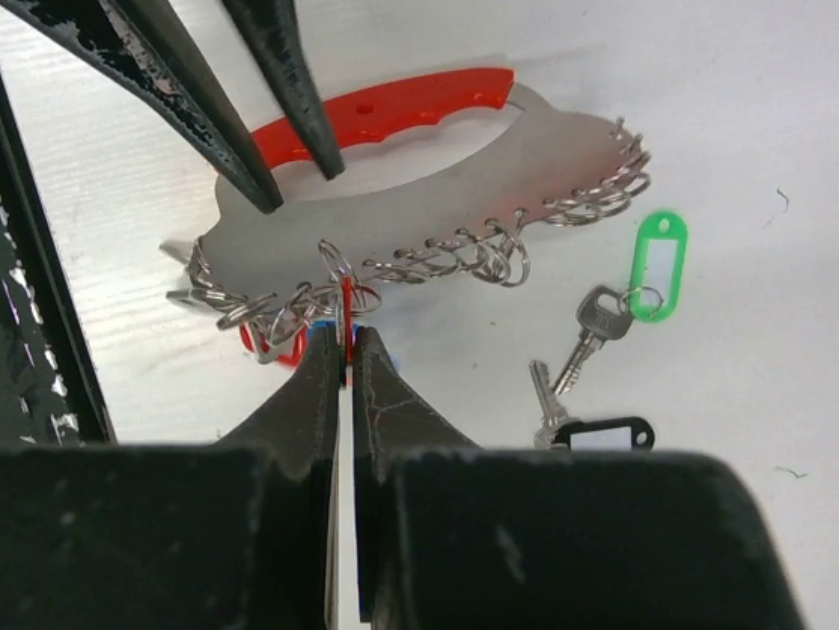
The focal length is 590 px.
Say right or left: which way should the green-tagged key near (663,232) move to be centred horizontally in this photo?
Answer:
left
In the picture, would the red handle near (375,112) be moved right or left to get to the black-tagged key near (619,434)?
Answer:
right
Is the width of the green-tagged key near (663,232) shorter than 50 mm?
Answer:
yes
Quick one: in the image, is the green-tagged key near (663,232) down or up from the red handle near (375,112)?
Answer:
down
Say whether the red handle near (375,112) appears up or down from the black-tagged key near (619,434) in the image.
Answer:
up
